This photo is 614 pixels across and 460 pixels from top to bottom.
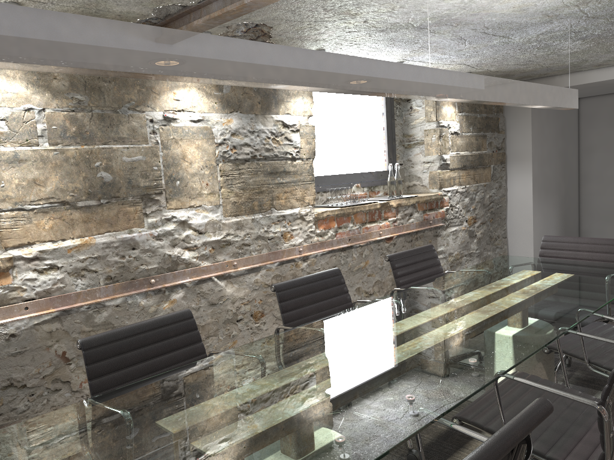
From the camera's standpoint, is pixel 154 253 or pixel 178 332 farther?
pixel 154 253

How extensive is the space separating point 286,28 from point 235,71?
5.39 ft

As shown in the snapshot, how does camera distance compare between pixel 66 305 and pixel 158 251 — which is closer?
pixel 66 305

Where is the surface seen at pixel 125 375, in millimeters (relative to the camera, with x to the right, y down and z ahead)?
(-657, 529, 1925)

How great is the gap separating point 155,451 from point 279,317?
2.28 m

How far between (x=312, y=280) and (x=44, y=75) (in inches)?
63.8

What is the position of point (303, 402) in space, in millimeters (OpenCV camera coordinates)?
(-11, 501, 1544)

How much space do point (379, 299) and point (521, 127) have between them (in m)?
3.87

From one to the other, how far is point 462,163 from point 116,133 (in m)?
3.49

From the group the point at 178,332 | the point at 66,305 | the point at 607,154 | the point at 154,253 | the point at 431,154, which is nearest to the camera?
the point at 178,332

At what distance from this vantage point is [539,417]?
3.72ft

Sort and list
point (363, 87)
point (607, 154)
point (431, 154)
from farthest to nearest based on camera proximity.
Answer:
point (607, 154), point (431, 154), point (363, 87)

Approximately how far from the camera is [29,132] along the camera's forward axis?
97.7 inches

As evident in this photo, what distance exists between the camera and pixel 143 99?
2868 mm

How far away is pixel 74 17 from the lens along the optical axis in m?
1.13

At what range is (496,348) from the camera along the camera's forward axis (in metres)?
1.87

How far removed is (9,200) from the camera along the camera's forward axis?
243cm

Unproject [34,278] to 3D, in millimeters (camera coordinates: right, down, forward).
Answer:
(-1285, 228, 2507)

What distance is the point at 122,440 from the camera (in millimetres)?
1386

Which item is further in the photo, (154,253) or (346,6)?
(154,253)

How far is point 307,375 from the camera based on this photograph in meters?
1.74

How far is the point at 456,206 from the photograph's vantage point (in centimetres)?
514

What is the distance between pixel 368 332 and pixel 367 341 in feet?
0.38
